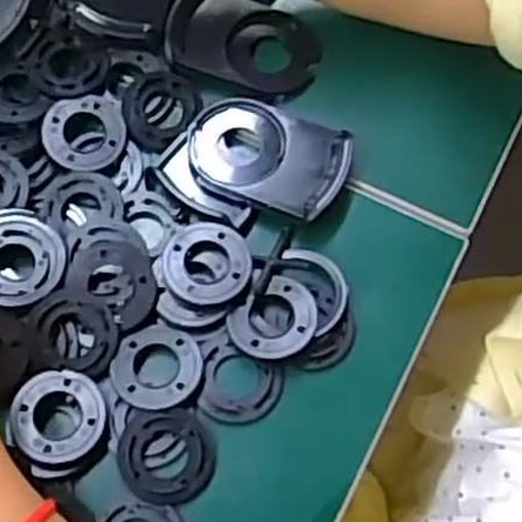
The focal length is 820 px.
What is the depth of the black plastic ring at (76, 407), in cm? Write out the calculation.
Endpoints: (9, 417), (106, 417)
True size ≈ 4.6 cm
Size in the image = 106 − 9 = 97 px
Depth = focal length × true size ÷ size in the image = 820 × 4.6 ÷ 97 = 38.9 cm
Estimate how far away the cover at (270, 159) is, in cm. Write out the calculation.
Endpoints: (187, 130), (345, 183)
True size ≈ 8.8 cm
Size in the image = √((345 − 187)² + (183 − 130)²) = 167 px
Depth = focal length × true size ÷ size in the image = 820 × 8.8 ÷ 167 = 43.2 cm
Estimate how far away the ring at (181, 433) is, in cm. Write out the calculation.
Endpoints: (116, 457), (216, 457)
True size ≈ 4.7 cm
Size in the image = 216 − 116 = 100 px
Depth = focal length × true size ÷ size in the image = 820 × 4.7 ÷ 100 = 38.5 cm
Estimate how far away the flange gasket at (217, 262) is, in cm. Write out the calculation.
Endpoints: (158, 264), (252, 264)
True size ≈ 4.7 cm
Size in the image = 252 − 158 = 94 px
Depth = focal length × true size ÷ size in the image = 820 × 4.7 ÷ 94 = 41.0 cm
